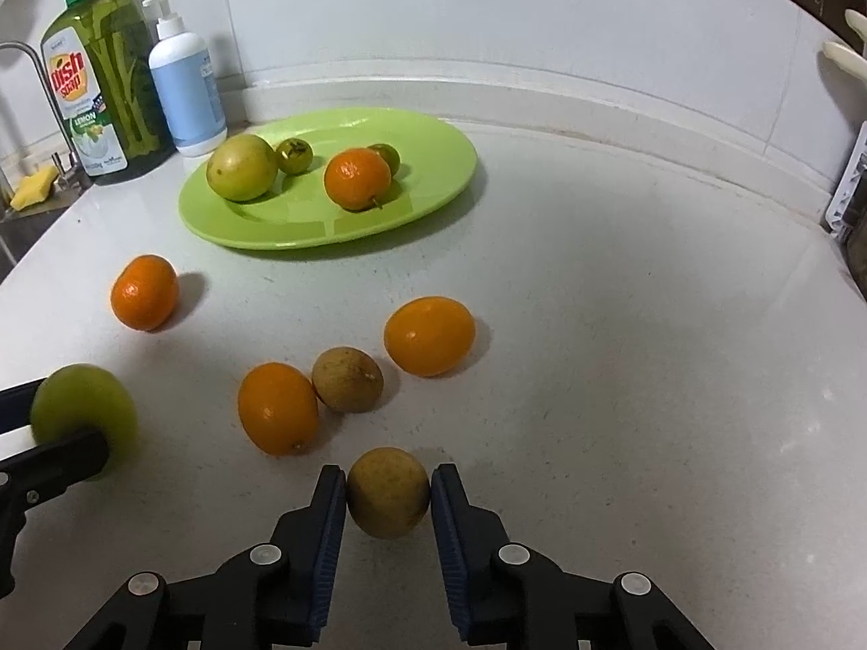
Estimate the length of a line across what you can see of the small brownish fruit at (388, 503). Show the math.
True size: about 2.8 cm
Edges: (388, 447), (388, 539)
Apparent size = 539 - 447 = 92 px
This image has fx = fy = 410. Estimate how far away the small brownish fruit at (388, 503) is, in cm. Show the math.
Depth = focal length * true size / apparent size = 410 * 2.8 / 92 = 12.5 cm
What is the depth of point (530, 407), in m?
0.165
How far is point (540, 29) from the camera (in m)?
0.264
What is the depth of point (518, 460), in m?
0.152
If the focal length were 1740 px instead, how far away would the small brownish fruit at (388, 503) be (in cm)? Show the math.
Depth = focal length * true size / apparent size = 1740 * 2.8 / 92 = 53.0 cm
